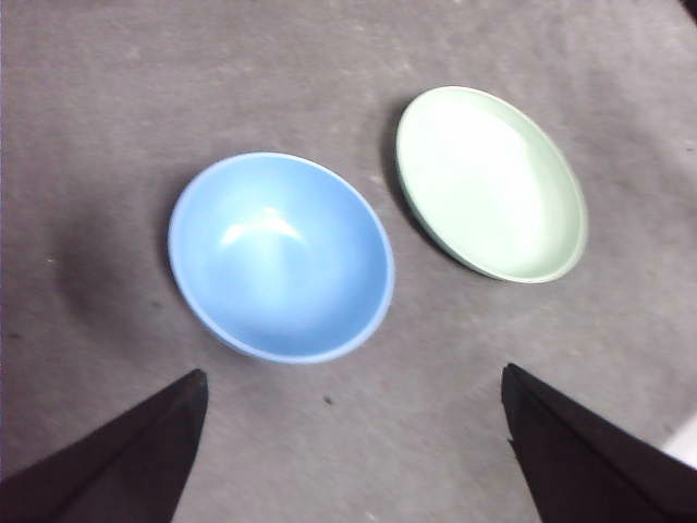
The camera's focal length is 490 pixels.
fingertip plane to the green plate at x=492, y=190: 36.2 centimetres.
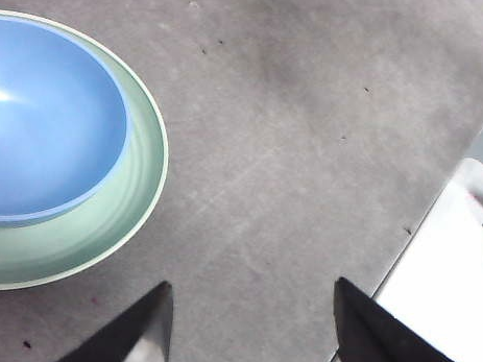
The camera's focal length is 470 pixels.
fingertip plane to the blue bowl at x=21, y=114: 20.6 centimetres.
